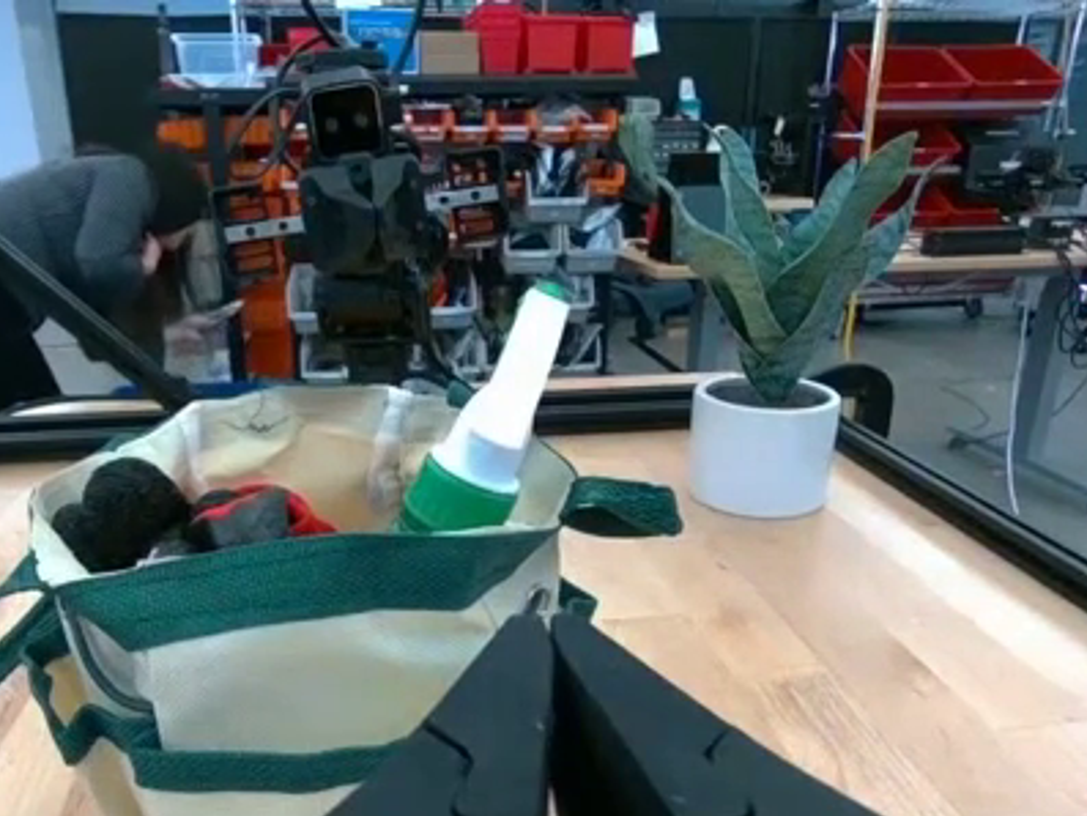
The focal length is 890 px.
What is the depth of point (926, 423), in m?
3.304
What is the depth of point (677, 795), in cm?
6.3
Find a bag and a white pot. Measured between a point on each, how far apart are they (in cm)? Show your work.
Bag: at (239, 669), depth ≈ 21.5 cm
White pot: at (762, 447), depth ≈ 57.1 cm
Offset in the image plane ≈ 26.1 cm
Depth offset = 57.1 − 21.5 = 35.6 cm
Straight-line distance = √(offset in the image plane² + depth offset²) = √(26.1² + 35.6²) = 44.1 cm
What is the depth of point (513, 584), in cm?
22.3
